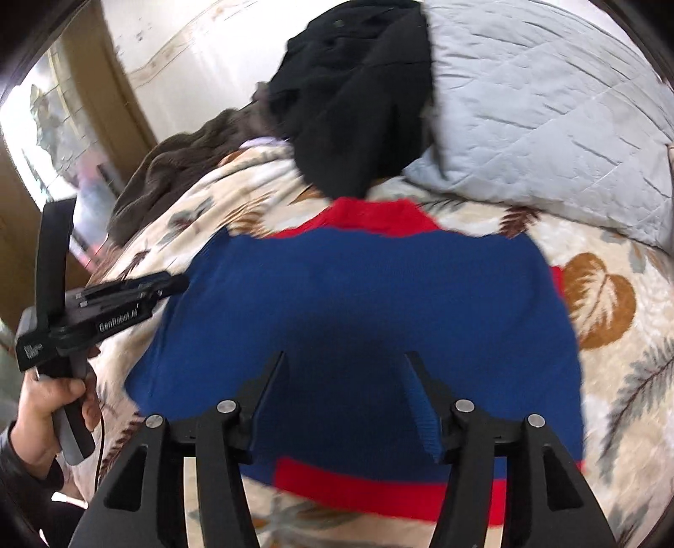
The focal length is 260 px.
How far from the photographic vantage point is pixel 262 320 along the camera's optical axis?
0.195 m

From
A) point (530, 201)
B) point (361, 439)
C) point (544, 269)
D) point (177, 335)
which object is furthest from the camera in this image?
point (530, 201)

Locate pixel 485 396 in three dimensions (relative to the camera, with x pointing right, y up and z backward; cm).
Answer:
(9.0, -6.8, -13.4)

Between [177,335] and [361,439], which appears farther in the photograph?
[177,335]

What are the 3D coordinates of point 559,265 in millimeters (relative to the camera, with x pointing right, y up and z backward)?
(228, 24, -200)

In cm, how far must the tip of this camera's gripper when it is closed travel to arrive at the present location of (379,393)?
4.3

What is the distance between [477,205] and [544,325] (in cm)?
19.4

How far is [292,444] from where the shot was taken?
0.141 meters

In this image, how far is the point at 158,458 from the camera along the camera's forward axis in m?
0.045

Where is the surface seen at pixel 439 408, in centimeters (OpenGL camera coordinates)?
(3.1, -3.8, -7.2)

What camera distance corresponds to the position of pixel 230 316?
20.7 centimetres

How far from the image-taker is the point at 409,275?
196mm

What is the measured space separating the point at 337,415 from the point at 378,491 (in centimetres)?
5.5

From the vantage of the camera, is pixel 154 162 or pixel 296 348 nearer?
pixel 296 348

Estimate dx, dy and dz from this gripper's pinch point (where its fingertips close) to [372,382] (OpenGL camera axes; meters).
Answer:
(0.018, -0.023, -0.027)

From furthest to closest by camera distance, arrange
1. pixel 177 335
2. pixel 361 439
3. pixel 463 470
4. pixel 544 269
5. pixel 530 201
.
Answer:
pixel 530 201, pixel 177 335, pixel 544 269, pixel 361 439, pixel 463 470

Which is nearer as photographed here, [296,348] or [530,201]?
[296,348]

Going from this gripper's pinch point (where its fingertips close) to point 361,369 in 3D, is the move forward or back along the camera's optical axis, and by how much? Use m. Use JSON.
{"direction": "forward", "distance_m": 0.033}

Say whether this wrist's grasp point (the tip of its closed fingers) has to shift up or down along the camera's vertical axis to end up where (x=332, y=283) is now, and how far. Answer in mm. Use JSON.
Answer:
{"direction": "up", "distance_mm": 40}

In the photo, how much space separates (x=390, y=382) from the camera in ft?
0.506

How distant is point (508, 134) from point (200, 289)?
382 mm

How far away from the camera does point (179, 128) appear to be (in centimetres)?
80.7

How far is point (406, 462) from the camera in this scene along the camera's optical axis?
119 millimetres

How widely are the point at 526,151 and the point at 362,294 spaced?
0.251 m

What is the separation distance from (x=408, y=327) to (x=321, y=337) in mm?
61

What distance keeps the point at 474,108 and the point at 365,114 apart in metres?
0.130

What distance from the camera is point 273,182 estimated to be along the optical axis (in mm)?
430
